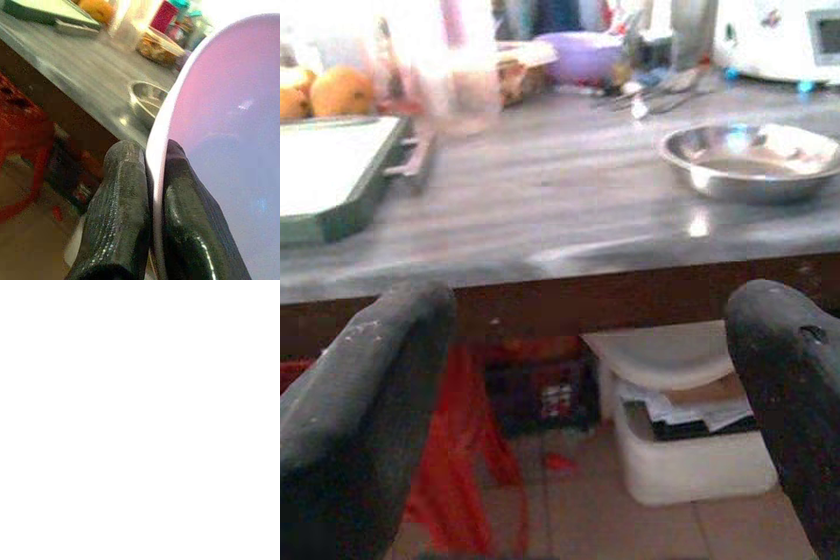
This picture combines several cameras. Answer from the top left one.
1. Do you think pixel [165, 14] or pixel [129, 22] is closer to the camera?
Pixel [129, 22]
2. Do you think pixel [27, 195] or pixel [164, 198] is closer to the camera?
Pixel [164, 198]
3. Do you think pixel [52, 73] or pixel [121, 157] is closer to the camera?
Pixel [121, 157]
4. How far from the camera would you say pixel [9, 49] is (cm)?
Roughly 35.7 centimeters
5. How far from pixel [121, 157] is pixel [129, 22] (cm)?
Roughly 60.9 centimeters
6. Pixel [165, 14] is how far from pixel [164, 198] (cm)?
Roughly 86.4 centimeters
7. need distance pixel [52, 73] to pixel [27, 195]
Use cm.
Roughly 73.5 centimeters
